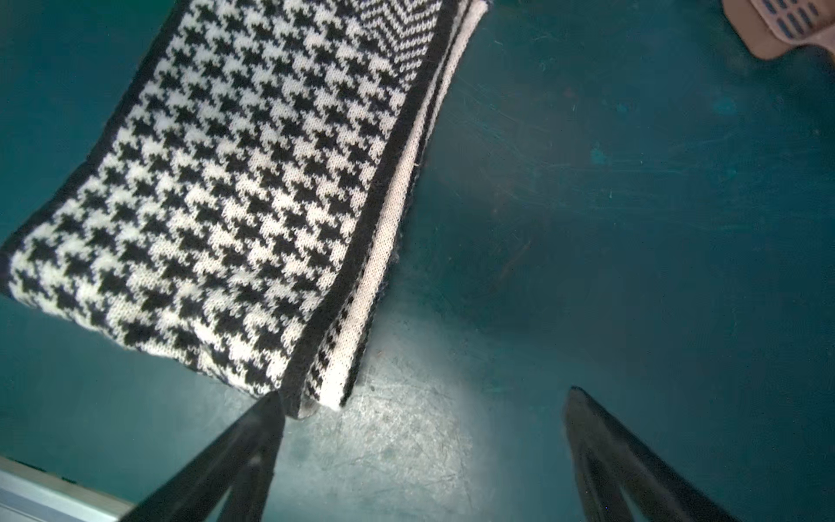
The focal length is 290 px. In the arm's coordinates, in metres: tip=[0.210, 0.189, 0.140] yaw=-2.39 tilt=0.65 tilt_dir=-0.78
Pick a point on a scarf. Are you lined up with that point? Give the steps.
Scarf: pixel (234, 181)
Where the gripper would land if lowered straight down: (421, 356)
Error right in the image: about -0.141 m
Error up in the image: about 0.120 m
Image right, in the arm's axes = (cos(yaw), sin(yaw)) = (cos(-2.39), sin(-2.39)) = (-0.731, -0.683)
Image up, in the arm's axes = (-sin(yaw), cos(yaw)) = (0.683, -0.731)
Move = error right * image right + error up * image up = -0.141 * (-0.731, -0.683) + 0.120 * (0.683, -0.731) = (0.185, 0.009) m
Goal = tip + move = (0.210, 0.189) + (0.185, 0.009) = (0.395, 0.198) m
Length of the move = sqrt(0.185^2 + 0.009^2) = 0.185 m
Lined up (within 0.02 m)? 0.185 >= 0.02, so no
